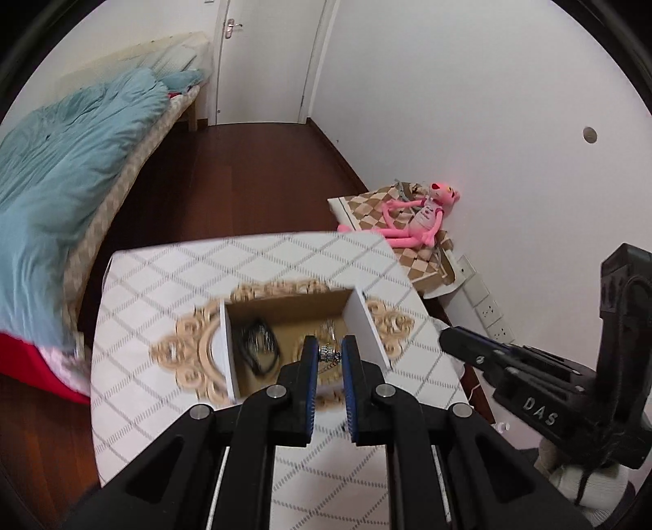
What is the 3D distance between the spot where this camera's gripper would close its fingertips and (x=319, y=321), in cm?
24.4

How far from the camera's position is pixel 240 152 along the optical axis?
60.73 inches

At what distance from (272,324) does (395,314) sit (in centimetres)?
20.6

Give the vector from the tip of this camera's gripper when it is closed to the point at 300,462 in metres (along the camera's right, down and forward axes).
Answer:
(-0.034, 0.192, 0.113)

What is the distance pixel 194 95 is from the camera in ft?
3.938

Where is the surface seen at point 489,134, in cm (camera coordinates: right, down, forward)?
(51.8, -45.7, 58.2)

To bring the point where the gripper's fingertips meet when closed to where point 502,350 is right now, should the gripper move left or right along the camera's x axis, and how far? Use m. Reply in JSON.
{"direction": "right", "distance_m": 0.115}

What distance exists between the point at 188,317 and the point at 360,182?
1325 mm

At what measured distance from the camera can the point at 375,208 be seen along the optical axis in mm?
952

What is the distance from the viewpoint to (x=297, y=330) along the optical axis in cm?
35.5

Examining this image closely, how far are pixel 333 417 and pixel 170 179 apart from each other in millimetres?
1539

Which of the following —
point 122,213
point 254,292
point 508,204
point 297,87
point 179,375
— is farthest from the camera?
point 297,87

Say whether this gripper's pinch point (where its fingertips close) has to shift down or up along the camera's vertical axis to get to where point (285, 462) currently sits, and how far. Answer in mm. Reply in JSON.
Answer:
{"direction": "down", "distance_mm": 191}

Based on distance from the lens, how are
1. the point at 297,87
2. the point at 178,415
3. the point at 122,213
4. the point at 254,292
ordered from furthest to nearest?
the point at 297,87, the point at 122,213, the point at 254,292, the point at 178,415

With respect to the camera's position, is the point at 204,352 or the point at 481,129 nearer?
the point at 204,352

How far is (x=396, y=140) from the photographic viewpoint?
1034mm

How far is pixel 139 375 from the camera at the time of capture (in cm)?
25.3

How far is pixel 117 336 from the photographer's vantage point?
0.272m

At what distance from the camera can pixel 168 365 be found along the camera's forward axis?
277mm

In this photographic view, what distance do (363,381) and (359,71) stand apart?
1.724 meters

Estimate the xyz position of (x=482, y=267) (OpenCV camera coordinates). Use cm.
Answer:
(51.9, -3.1, 72.4)

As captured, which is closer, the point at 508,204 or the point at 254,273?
the point at 254,273

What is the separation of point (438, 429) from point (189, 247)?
458 millimetres

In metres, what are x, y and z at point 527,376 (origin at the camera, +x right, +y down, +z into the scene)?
(0.102, 0.050, 0.089)

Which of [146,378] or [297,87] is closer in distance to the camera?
[146,378]

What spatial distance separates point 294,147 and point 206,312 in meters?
1.733

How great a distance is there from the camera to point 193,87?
117.5cm
